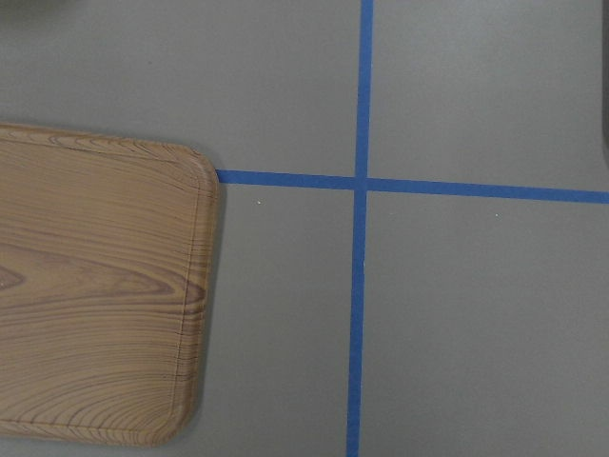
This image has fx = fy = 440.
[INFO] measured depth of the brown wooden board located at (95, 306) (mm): 309
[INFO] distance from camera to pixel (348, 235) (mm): 342
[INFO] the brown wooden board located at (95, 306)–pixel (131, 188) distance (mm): 86
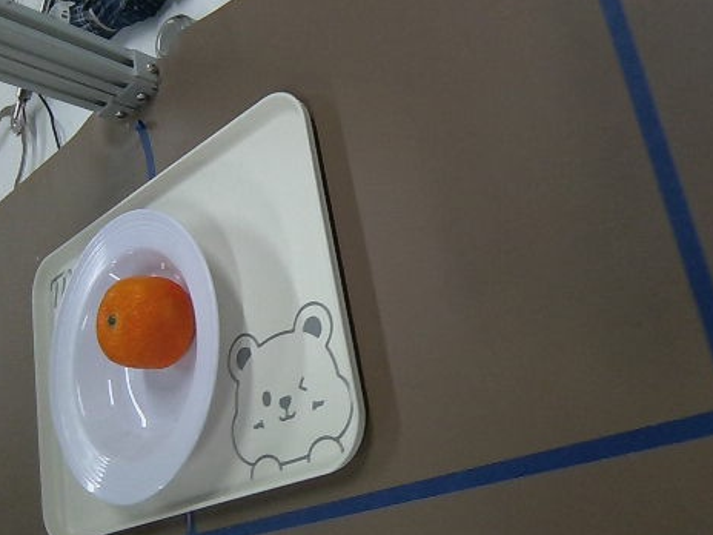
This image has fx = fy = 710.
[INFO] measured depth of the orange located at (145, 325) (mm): 517
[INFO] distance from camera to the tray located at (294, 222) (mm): 498
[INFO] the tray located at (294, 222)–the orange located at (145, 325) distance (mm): 131
